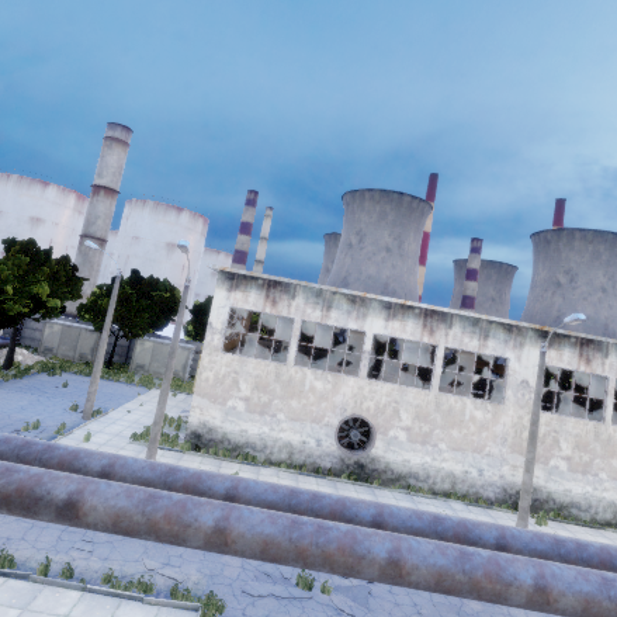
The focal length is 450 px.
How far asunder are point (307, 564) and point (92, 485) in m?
2.90

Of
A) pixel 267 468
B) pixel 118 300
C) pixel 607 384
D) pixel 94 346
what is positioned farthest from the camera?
pixel 94 346

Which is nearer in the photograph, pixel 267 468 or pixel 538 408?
pixel 538 408

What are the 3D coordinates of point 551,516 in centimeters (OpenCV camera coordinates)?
(1297, 1101, 2558)

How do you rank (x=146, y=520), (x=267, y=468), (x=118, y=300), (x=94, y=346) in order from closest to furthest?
1. (x=146, y=520)
2. (x=267, y=468)
3. (x=118, y=300)
4. (x=94, y=346)

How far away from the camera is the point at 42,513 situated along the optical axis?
5.72 m

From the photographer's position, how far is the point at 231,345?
121ft

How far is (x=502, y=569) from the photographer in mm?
6096

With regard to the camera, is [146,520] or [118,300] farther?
[118,300]

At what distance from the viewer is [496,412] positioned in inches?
1020

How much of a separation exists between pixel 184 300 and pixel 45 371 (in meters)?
23.4

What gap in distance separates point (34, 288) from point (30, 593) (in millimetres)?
24934

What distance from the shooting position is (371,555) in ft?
19.5

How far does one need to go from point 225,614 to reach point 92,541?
5025 millimetres

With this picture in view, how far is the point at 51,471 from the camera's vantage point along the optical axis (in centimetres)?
601

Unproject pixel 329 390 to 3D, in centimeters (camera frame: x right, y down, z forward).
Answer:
(112, 442, 2540)

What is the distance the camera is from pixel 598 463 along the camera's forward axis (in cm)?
2616

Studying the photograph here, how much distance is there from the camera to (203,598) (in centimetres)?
1302

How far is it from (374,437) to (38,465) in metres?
20.1

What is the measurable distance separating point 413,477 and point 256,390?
32.1ft

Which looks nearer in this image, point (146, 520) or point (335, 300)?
point (146, 520)

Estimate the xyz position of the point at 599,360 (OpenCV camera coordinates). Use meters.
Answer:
(16.39, 2.83, 26.28)

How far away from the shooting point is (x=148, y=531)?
19.0ft
